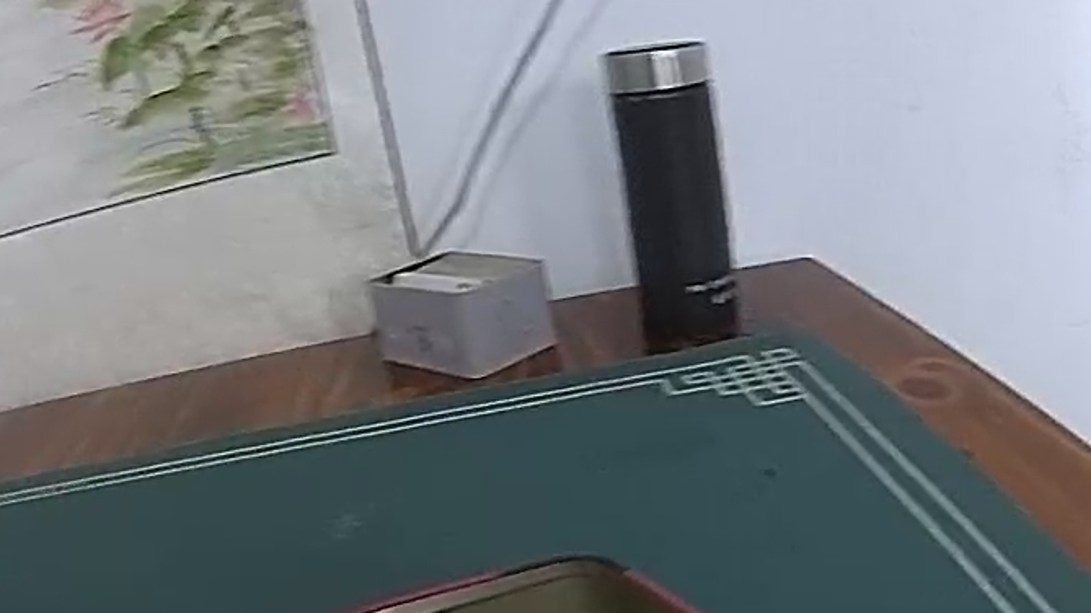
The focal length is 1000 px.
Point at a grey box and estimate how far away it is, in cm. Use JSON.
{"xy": [459, 312], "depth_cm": 63.5}
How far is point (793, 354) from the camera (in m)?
0.573
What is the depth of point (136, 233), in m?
0.765
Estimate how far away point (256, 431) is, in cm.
62.6
